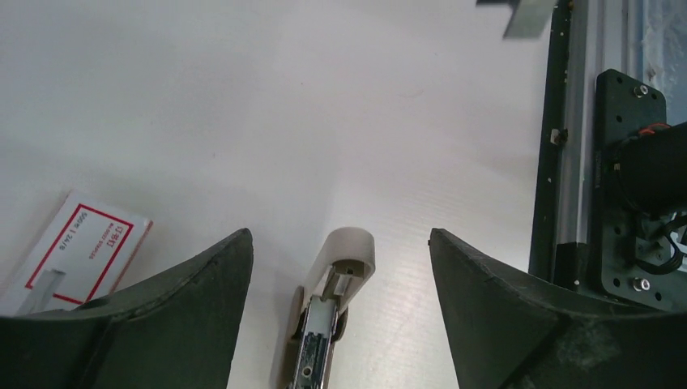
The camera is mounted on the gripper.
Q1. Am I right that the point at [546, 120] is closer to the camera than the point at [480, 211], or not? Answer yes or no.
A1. No

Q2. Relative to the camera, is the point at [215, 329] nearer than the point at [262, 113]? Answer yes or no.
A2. Yes

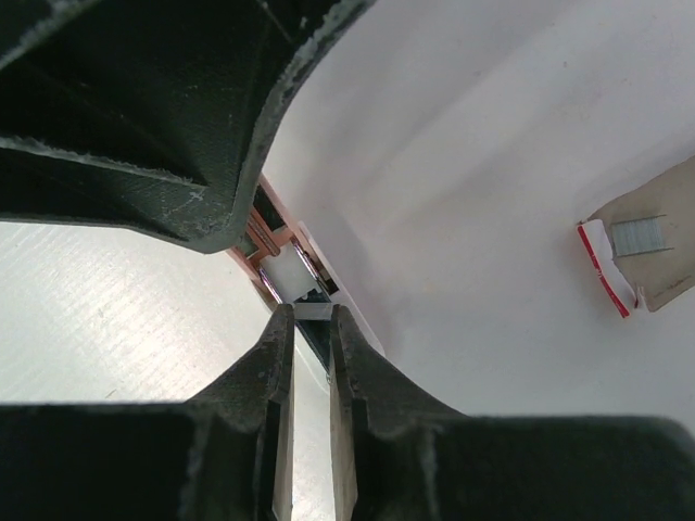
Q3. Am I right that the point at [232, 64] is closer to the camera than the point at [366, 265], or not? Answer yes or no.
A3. Yes

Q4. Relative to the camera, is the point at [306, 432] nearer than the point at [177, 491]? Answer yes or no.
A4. No

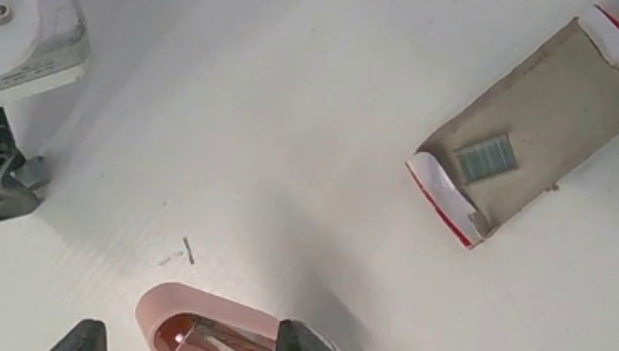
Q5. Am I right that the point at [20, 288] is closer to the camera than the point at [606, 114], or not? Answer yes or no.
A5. No

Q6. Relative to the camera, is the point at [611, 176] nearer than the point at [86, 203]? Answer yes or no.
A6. Yes

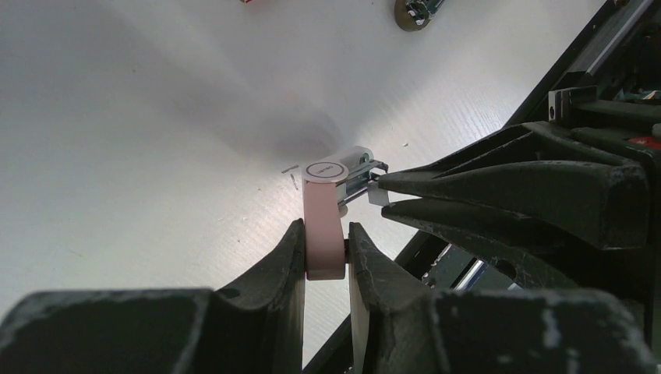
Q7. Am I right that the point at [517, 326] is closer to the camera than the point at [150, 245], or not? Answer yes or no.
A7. Yes

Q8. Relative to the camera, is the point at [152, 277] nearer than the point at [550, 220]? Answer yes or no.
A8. No

